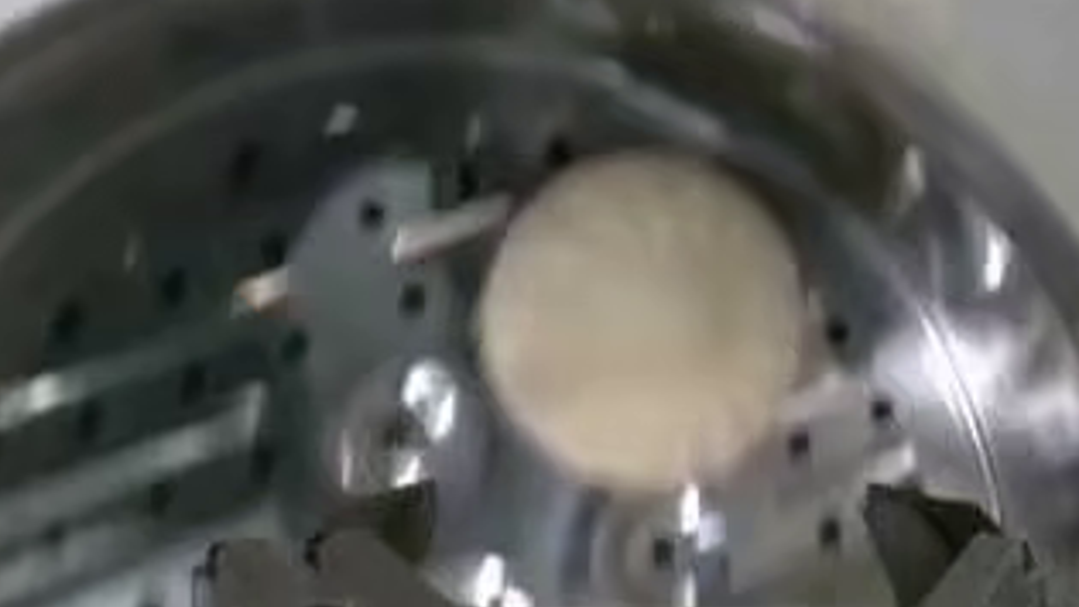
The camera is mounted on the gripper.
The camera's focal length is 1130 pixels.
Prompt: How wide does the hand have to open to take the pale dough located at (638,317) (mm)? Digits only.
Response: 74

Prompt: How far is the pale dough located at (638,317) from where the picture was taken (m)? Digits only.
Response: 0.238

